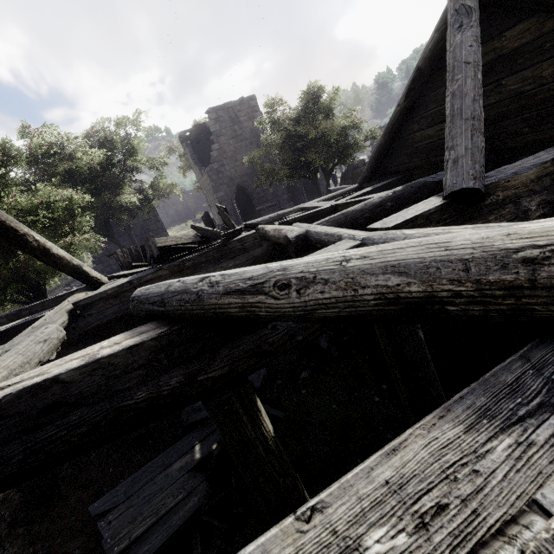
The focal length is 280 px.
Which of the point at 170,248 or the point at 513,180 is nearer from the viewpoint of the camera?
the point at 513,180

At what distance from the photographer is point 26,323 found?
18.7 feet

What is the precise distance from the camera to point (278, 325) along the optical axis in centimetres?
296

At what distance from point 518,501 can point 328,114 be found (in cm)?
1884

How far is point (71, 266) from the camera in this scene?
6.47 metres

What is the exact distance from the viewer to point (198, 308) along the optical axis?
2336 millimetres

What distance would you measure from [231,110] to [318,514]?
2488 cm

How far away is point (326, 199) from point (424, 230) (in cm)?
722

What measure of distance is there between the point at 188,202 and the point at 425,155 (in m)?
52.7

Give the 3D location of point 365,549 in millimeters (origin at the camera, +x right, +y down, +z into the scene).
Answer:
(221, 679, 690)

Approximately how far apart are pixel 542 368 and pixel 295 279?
3.66ft

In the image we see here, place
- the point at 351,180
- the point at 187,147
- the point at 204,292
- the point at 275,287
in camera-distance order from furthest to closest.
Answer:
the point at 187,147, the point at 351,180, the point at 204,292, the point at 275,287

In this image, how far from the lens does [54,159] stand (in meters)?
11.9

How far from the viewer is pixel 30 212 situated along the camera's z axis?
9180 millimetres

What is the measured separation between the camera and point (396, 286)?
1.28 meters

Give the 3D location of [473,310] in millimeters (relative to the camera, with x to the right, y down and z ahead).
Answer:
(794, 135, 1122)

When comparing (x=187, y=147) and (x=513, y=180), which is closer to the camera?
(x=513, y=180)

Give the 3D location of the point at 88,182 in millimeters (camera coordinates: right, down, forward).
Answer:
(-8687, -4374, 12781)

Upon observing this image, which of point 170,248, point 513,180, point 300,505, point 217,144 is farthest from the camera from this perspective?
point 217,144

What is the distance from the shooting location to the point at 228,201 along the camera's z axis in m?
22.4

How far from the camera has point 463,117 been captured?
364 centimetres

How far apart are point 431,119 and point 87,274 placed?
9374 mm

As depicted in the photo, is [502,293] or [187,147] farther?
[187,147]
